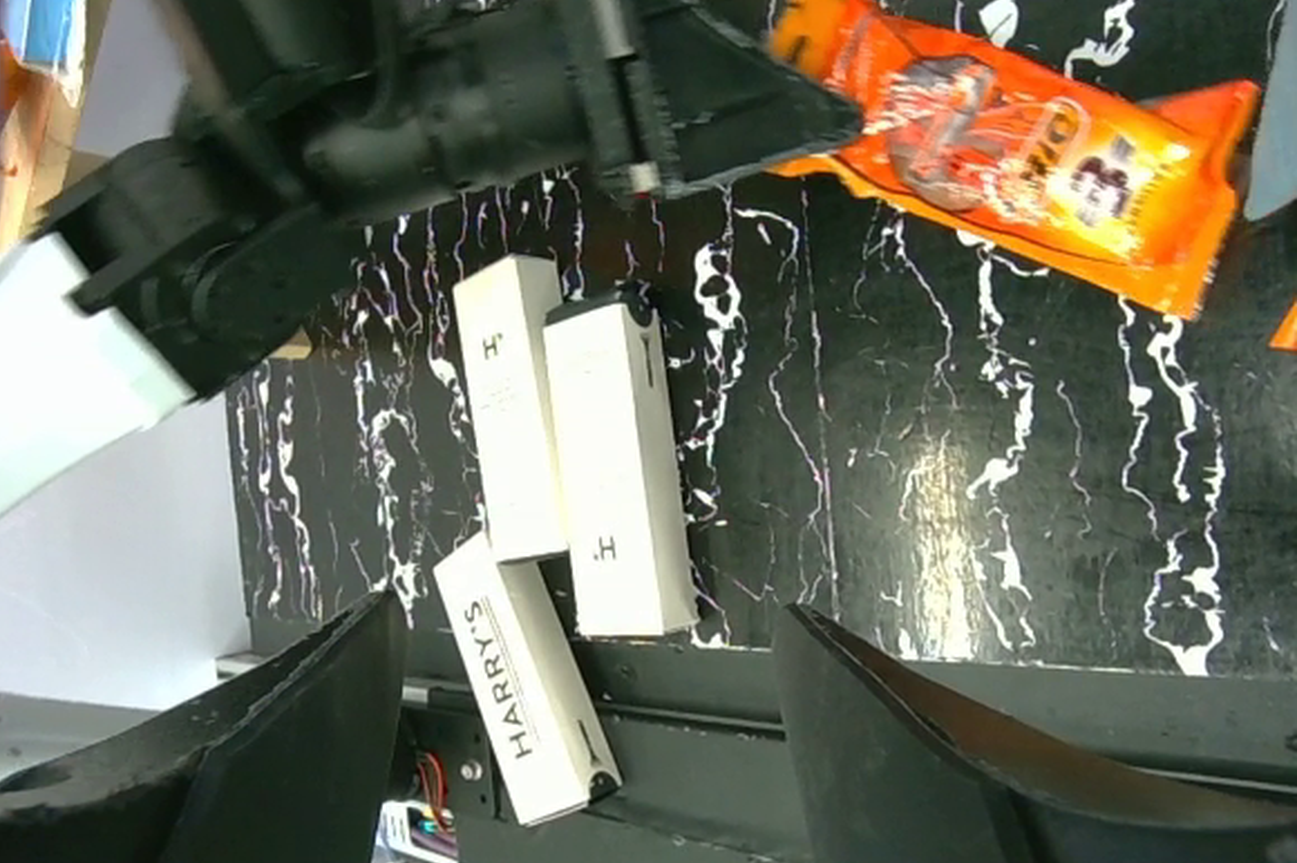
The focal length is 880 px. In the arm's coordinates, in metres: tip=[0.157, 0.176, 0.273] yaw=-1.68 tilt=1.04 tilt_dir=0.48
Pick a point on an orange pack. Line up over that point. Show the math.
Orange pack: at (1105, 188)
Spot straight below the gripper: (1057, 523)
Error right in the picture ≈ 0.025 m
Error up in the picture ≈ 0.113 m
Picture right, in the arm's axes = (cos(yaw), sin(yaw)) = (cos(-1.68), sin(-1.68)) = (-0.109, -0.994)
Picture up, in the arm's axes = (-sin(yaw), cos(yaw)) = (0.994, -0.109)
Move = error right × picture right + error up × picture up = 0.025 × (-0.109, -0.994) + 0.113 × (0.994, -0.109) = (0.110, -0.037) m
Target = tip + move = (0.157, 0.176) + (0.110, -0.037) = (0.267, 0.139) m
Length of the move = √(0.110² + (-0.037)²) = 0.116 m
Lined up before the move (within 0.02 m)? 0.116 ≥ 0.02, so no
